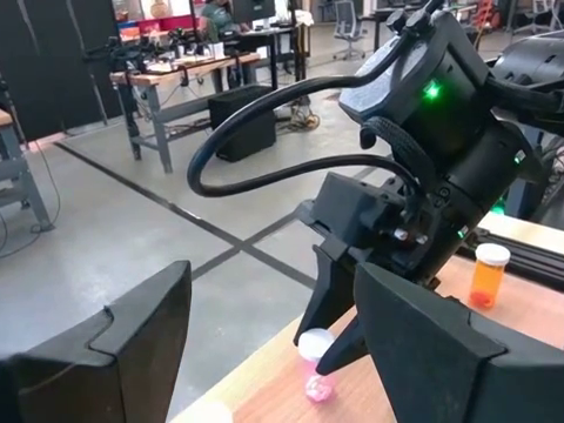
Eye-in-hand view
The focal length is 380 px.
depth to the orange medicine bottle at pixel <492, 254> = 35.0 cm.
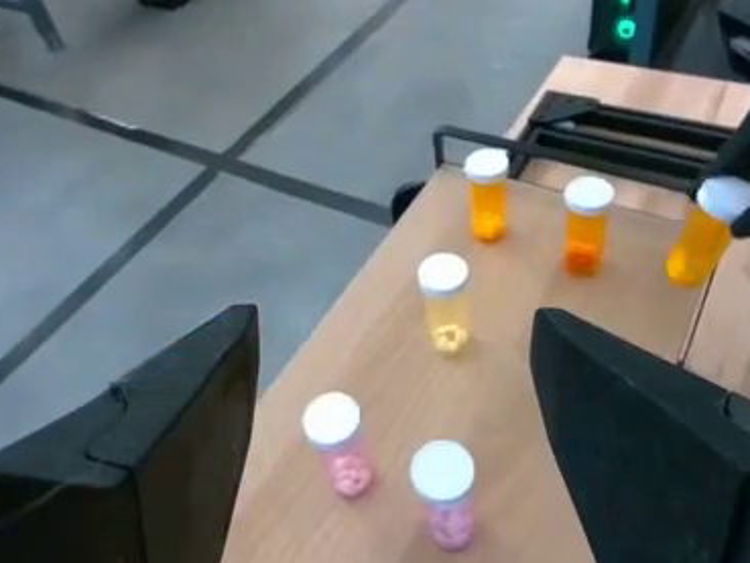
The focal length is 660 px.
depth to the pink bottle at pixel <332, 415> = 30.2 cm.
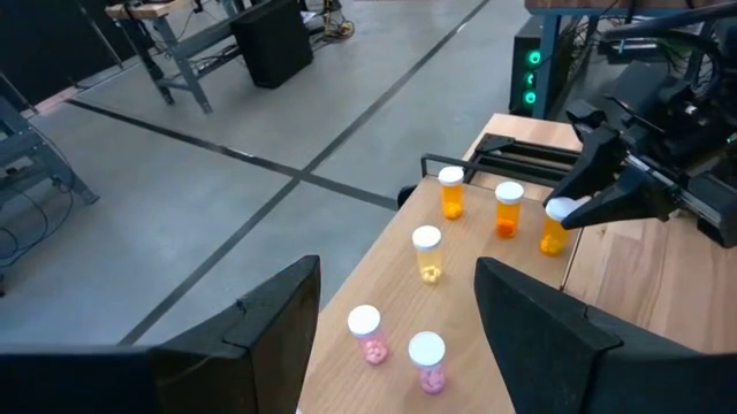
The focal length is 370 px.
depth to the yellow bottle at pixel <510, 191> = 37.6 cm.
